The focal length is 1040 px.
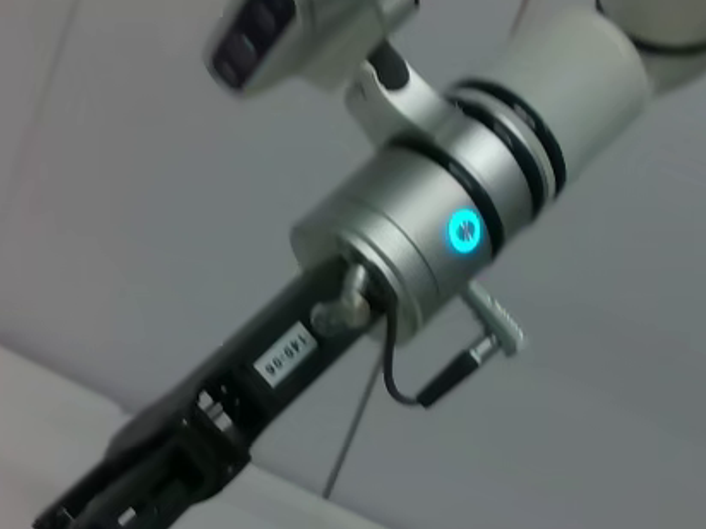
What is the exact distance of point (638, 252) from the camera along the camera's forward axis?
824mm

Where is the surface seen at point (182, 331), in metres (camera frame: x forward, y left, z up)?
(0.921, 0.151, -0.059)

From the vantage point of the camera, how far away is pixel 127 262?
940 millimetres

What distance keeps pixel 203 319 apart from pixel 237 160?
0.143 m

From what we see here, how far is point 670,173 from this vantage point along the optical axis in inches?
32.29

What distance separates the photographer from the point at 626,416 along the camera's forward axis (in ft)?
2.691

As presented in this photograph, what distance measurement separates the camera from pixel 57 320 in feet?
3.136

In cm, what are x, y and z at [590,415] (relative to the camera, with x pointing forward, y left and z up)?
(82.6, -18.7, -11.9)

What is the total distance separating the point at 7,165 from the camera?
0.979m

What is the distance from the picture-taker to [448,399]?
85.3 cm

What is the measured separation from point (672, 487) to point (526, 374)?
139mm

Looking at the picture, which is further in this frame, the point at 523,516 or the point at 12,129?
the point at 12,129

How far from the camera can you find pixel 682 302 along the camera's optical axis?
814 mm

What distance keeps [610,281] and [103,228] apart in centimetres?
44.8

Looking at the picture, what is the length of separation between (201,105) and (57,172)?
0.153 m

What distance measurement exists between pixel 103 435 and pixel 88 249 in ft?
0.706

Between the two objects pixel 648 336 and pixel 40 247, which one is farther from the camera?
pixel 40 247

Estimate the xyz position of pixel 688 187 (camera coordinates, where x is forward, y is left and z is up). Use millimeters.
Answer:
(817, -256, 58)

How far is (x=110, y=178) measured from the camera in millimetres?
950

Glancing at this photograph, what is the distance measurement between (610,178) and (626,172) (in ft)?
0.041
